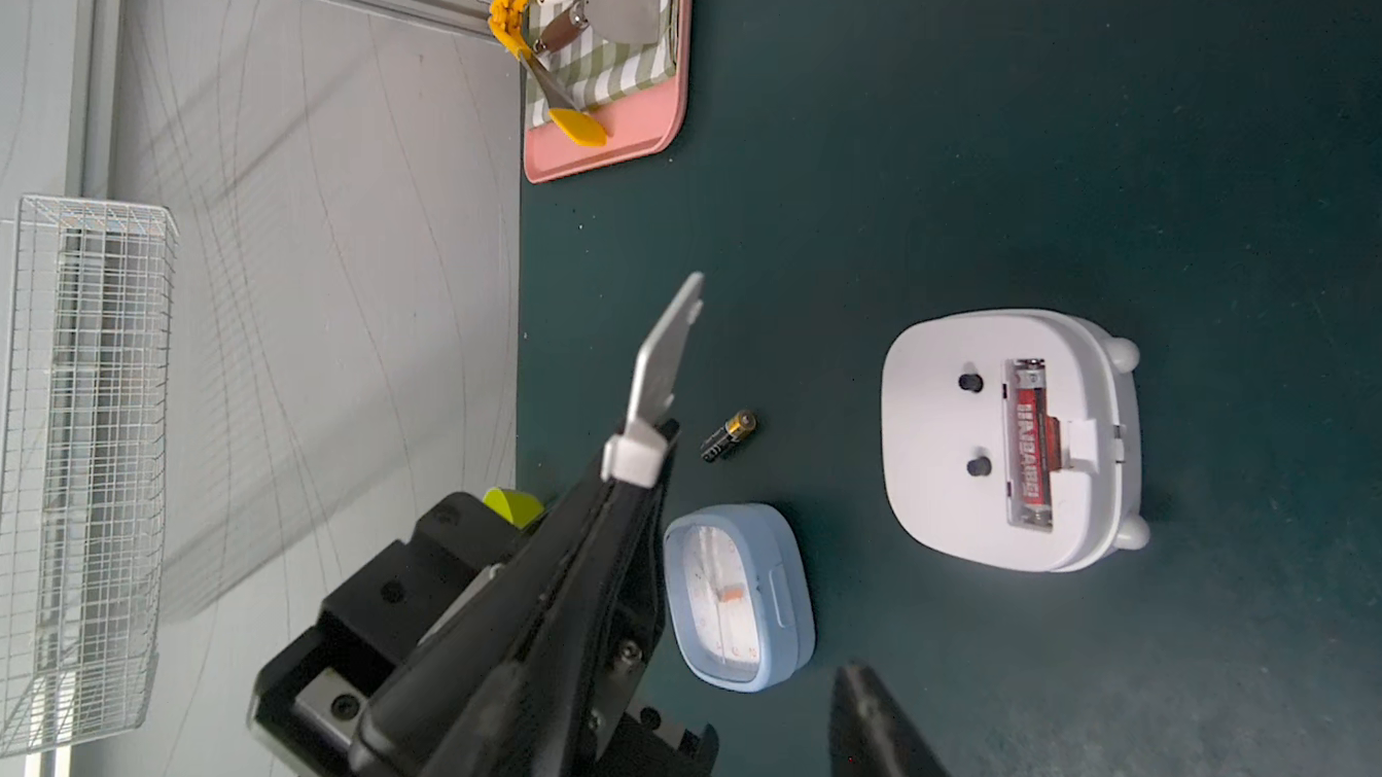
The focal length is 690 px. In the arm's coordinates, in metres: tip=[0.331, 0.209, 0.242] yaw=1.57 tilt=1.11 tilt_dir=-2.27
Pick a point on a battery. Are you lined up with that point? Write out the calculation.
Battery: pixel (1033, 427)
Going straight down, the gripper lands at: (1281, 556)
Offset right in the image ≈ -0.052 m
Offset up in the image ≈ 0.037 m
Image right, in the arm's axes = (cos(yaw), sin(yaw)) = (cos(1.57), sin(1.57)) = (0.001, 1.000)
Image up, in the arm's axes = (-sin(yaw), cos(yaw)) = (-1.000, 0.001)
Move = offset right * image right + offset up * image up = -0.052 * (0.001, 1.000) + 0.037 * (-1.000, 0.001) = (-0.037, -0.052) m
New position = tip + move = (0.331, 0.209) + (-0.037, -0.052) = (0.294, 0.157) m
Length of the move = sqrt((-0.037)^2 + (-0.052)^2) = 0.064 m
Lined up (within 0.02 m)? 0.064 >= 0.02, so no
